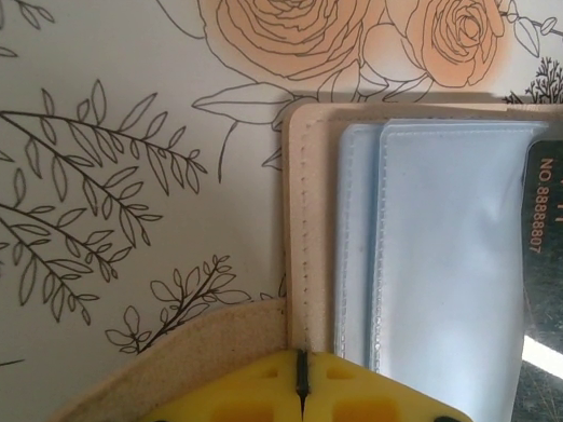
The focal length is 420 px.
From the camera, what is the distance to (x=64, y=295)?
0.075 m

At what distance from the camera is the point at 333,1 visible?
0.272 ft

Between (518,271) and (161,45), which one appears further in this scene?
(518,271)

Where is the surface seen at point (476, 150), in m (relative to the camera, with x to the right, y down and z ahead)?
(0.046, -0.014, 0.098)

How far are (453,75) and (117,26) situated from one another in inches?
2.87

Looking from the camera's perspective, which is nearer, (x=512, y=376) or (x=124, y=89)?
(x=124, y=89)

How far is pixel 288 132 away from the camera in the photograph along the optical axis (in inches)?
3.31

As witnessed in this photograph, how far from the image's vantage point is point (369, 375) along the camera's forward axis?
76 mm

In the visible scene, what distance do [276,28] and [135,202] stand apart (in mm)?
42

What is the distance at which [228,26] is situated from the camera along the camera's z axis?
77mm

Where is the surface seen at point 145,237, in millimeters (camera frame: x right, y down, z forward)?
(-25, 5, 78)

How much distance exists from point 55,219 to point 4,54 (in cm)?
2.7

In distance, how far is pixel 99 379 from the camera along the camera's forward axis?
8.0 cm

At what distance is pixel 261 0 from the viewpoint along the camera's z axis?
0.078 metres

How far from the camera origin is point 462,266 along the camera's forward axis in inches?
4.06

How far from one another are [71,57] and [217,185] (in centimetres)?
3.2

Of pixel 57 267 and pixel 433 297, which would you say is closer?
pixel 57 267

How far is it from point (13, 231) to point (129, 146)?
0.077 ft

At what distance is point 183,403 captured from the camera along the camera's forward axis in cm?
6.9

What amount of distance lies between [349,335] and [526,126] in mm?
67

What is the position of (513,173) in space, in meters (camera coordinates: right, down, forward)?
(0.058, -0.009, 0.103)
